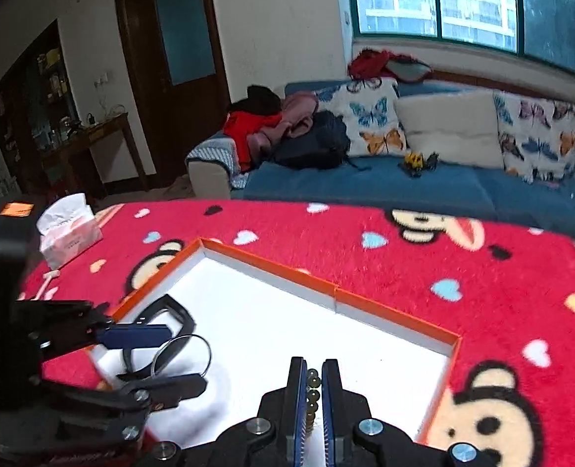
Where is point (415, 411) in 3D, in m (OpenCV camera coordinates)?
(0.094, 0.128, 0.180)

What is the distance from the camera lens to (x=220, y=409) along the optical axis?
206mm

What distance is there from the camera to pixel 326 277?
31.3 cm

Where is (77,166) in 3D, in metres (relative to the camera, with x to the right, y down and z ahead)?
(-2.051, -0.742, 2.424)

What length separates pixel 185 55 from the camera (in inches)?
84.64

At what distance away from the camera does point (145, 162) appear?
2486mm

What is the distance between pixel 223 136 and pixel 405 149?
0.91 m

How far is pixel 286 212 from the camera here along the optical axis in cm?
43.8

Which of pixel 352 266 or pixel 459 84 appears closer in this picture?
pixel 352 266

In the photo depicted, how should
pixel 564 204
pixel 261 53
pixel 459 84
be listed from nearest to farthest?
1. pixel 564 204
2. pixel 459 84
3. pixel 261 53

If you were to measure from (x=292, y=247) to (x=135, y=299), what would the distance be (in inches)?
7.56

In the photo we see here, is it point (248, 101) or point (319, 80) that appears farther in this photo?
point (319, 80)

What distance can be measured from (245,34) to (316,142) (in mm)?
1044

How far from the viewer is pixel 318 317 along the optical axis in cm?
26.9

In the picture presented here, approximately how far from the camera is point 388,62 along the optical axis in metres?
1.54

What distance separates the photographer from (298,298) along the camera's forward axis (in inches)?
11.48

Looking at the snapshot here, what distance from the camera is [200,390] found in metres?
0.17

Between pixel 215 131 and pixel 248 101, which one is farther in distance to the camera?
pixel 215 131

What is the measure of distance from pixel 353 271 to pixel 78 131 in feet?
8.66

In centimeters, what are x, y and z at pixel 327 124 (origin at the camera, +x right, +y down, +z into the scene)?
(18.4, -53.7, 141.8)

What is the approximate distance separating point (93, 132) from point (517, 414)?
2.64 m

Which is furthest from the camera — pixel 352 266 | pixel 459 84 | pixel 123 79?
pixel 123 79

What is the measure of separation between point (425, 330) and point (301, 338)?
10.7 centimetres
